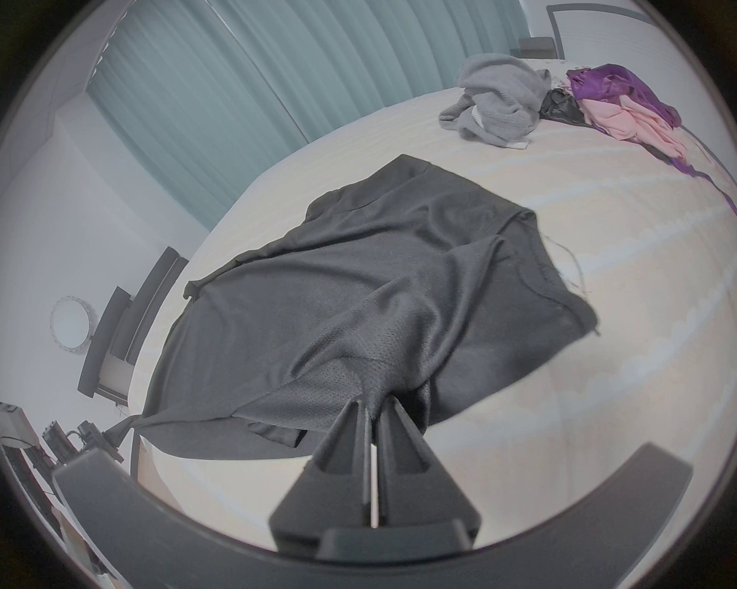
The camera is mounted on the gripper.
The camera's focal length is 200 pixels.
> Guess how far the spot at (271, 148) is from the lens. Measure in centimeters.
122.9 cm
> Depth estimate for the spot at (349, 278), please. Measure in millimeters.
173 mm
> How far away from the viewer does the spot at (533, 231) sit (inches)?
4.7 in
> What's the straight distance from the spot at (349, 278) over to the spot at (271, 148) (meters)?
1.702 m
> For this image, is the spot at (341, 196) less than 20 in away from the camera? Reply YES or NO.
YES
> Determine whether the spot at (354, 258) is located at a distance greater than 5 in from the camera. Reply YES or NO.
YES
